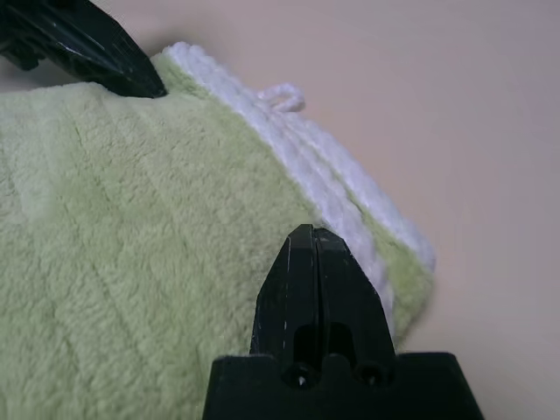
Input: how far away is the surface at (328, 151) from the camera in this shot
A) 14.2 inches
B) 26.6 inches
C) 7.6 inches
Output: C
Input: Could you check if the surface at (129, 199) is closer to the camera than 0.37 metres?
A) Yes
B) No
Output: A
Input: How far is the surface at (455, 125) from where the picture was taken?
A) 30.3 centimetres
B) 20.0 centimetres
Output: B
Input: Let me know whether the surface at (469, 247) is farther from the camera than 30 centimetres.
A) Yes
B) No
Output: B
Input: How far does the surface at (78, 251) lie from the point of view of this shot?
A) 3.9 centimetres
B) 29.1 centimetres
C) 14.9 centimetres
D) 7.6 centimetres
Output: C
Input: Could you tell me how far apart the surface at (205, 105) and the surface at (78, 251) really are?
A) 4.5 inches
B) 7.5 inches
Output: A
